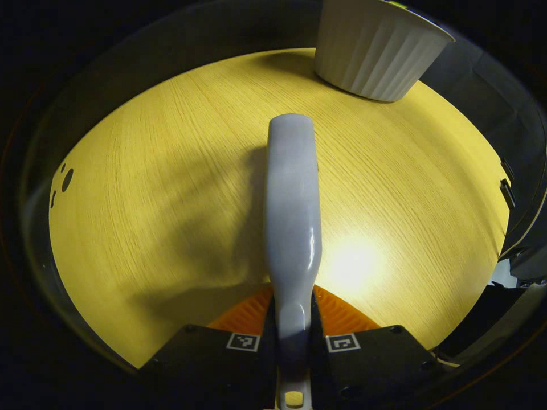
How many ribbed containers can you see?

I can see one ribbed container.

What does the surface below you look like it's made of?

Wood or wood-effect laminate

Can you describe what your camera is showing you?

A long, smooth grey object, like a handle, is held between my gripper's fingers and stretches up the middle of the view. Beneath it is a yellowish wood-grain surface, with a pale ribbed container standing near the top right. The edges of the view are dark.

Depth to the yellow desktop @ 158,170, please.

7.7 inches

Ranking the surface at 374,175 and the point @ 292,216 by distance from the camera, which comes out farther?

the surface at 374,175

